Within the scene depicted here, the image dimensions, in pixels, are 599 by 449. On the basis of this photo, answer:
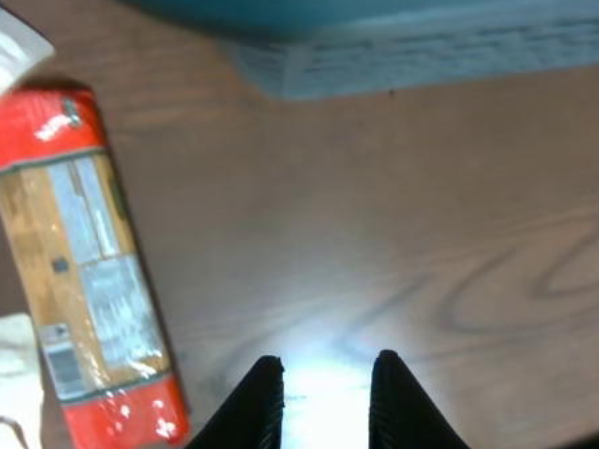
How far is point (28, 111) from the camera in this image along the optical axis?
1.027 ft

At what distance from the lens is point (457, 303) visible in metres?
0.39

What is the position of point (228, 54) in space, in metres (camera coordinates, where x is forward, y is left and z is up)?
(0.359, 0.058, 0.140)

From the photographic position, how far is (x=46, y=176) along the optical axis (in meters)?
0.32

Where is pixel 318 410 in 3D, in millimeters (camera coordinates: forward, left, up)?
(381, -17, -163)

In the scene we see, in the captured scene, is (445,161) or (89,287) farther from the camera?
(445,161)

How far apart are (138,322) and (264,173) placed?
0.15m

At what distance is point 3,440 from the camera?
13.66 inches

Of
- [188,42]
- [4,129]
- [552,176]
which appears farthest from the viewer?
[552,176]

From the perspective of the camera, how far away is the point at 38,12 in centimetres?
34.4

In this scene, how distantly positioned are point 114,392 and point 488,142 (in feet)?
1.22

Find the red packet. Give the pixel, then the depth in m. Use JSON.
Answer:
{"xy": [82, 266], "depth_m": 0.329}

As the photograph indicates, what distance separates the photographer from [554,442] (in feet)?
1.32

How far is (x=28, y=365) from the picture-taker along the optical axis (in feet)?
1.15

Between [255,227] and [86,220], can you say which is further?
[255,227]

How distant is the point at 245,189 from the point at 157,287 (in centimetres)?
10.9

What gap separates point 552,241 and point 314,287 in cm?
22.6

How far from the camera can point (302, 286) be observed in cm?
37.4
